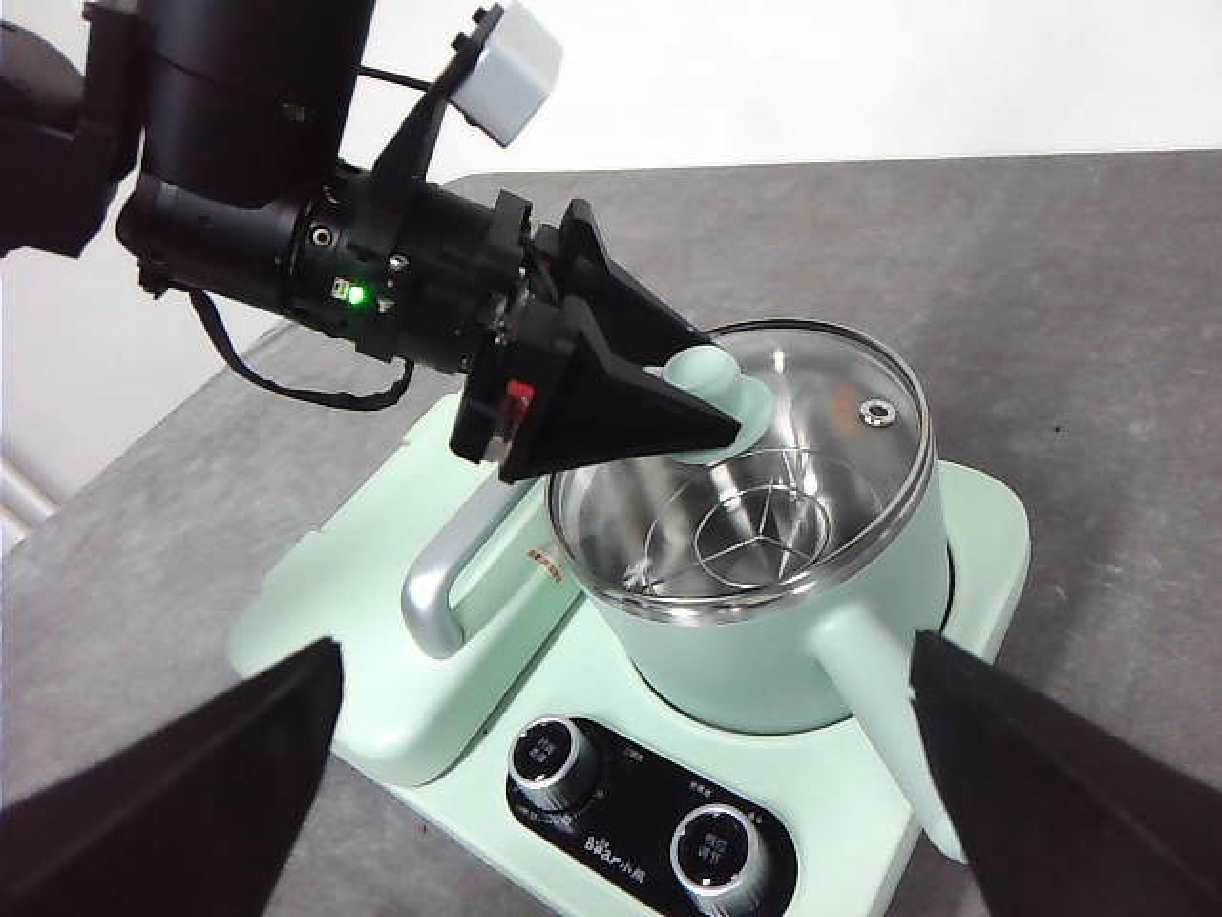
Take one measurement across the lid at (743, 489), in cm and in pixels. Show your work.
Physical size ≈ 15.1 cm
Edges: (617, 603), (893, 356)
Apparent size = √((893 − 617)² + (603 − 356)²) = 370 px
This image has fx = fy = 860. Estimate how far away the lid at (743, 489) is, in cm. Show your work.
Depth = focal length × physical size ÷ apparent size = 860 × 15.1 ÷ 370 = 35.1 cm
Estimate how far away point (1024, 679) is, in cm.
38.6
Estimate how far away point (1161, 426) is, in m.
0.456
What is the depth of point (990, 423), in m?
0.499
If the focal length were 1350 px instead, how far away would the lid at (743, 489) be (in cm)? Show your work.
Depth = focal length × physical size ÷ apparent size = 1350 × 15.1 ÷ 370 = 55.1 cm
